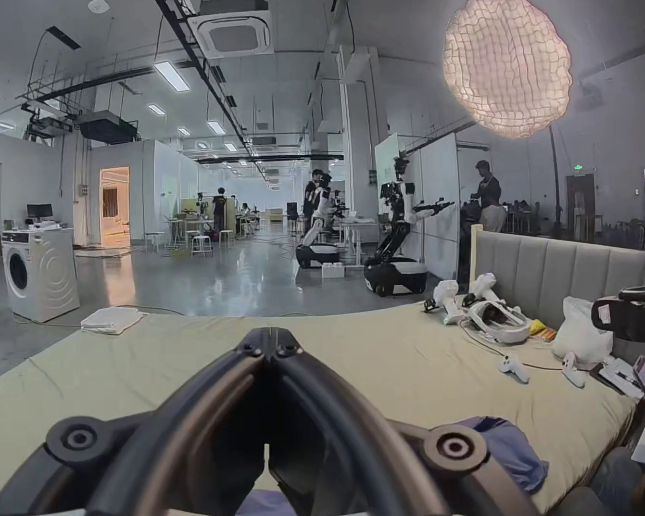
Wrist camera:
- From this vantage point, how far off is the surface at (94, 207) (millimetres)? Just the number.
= 5483
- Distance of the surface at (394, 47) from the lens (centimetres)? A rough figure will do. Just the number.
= 541
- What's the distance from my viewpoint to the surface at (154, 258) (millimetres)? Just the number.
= 4963
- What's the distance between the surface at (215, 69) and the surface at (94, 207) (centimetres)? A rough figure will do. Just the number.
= 515
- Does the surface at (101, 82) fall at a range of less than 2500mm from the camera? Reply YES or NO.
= NO.
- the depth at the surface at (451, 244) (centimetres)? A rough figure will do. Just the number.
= 309
